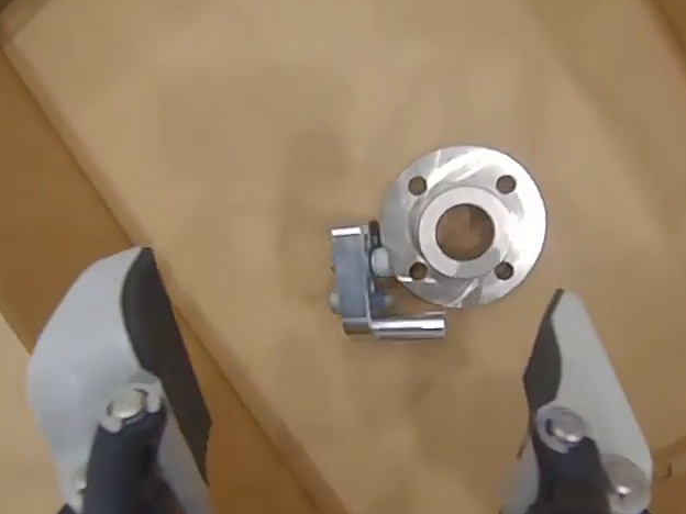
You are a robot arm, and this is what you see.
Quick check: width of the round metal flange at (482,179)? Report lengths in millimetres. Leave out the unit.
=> 54
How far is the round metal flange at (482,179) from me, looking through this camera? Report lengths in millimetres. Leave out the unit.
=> 172
